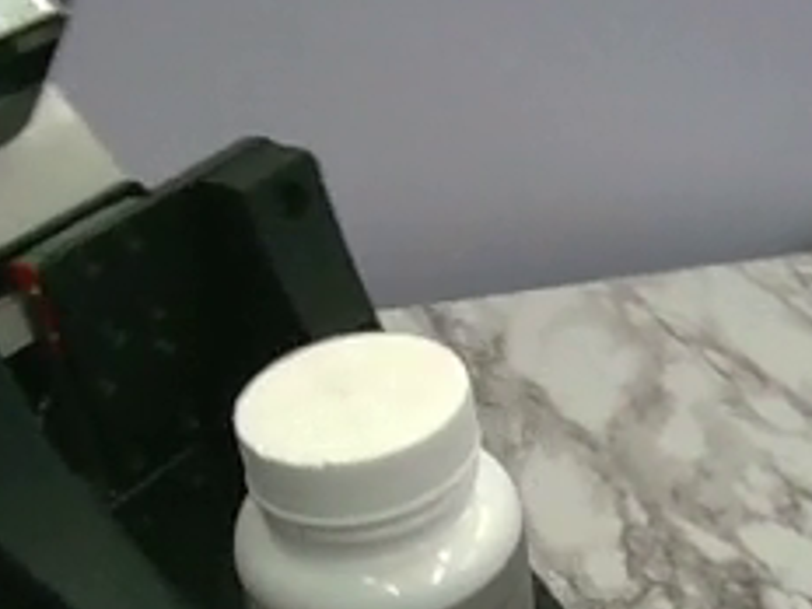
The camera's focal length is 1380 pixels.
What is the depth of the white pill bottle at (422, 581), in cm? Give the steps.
True size ≈ 4.8 cm
Endpoints: (248, 604), (529, 567)
Size in the image = √((529 - 248)² + (604 - 567)²) = 283 px
Depth = focal length · true size / size in the image = 1380 · 4.8 / 283 = 23.4 cm
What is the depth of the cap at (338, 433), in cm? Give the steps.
True size ≈ 3.7 cm
Endpoints: (244, 455), (472, 402)
Size in the image = √((472 - 244)² + (455 - 402)²) = 234 px
Depth = focal length · true size / size in the image = 1380 · 3.7 / 234 = 21.8 cm
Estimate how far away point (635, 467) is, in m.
0.782
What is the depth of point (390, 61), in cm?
81.1
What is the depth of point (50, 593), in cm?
23.4
